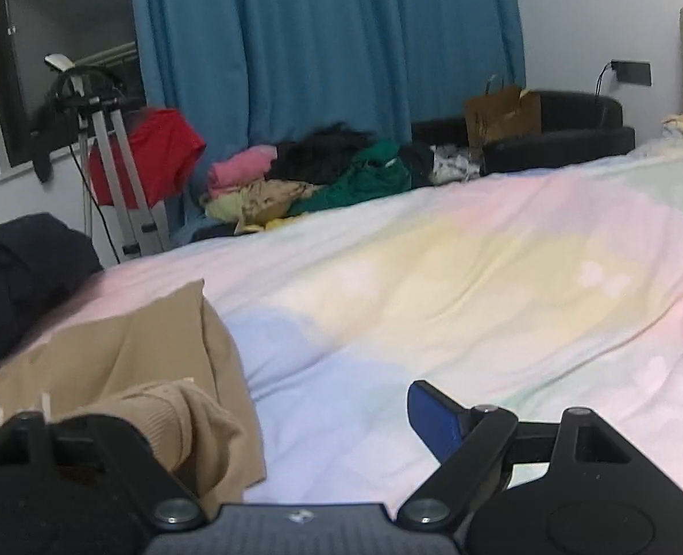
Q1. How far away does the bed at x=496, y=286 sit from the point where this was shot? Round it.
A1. 0.46m

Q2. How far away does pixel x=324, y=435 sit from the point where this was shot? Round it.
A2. 0.31m

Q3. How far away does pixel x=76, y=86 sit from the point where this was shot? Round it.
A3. 0.89m

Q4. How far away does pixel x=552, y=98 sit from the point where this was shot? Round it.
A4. 1.50m

